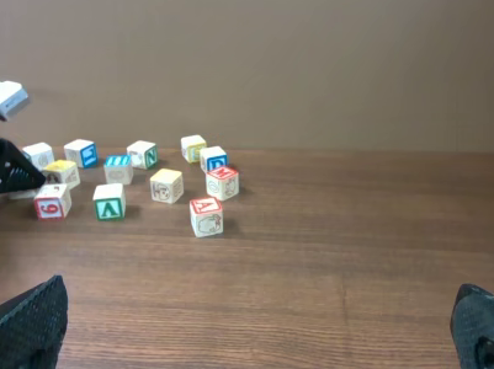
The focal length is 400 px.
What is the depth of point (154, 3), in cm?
55.0
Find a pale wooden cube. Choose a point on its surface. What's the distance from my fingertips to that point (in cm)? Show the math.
Where the fingertips would meet: at (259, 302), depth: about 9.5 cm
Pale wooden cube: at (166, 181), depth: about 48.4 cm
Forward = object depth - fingertip depth = 48.4 - 9.5 = 38.9 cm
Right of the fingertips: about -11.2 cm
Down from the fingertips: about -0.4 cm
Total distance = sqrt(forward^2 + right^2 + down^2) = sqrt(38.9^2 + (-11.2)^2 + (-0.4)^2) = 40.5 cm
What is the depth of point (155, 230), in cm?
44.0
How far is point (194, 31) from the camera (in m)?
0.566
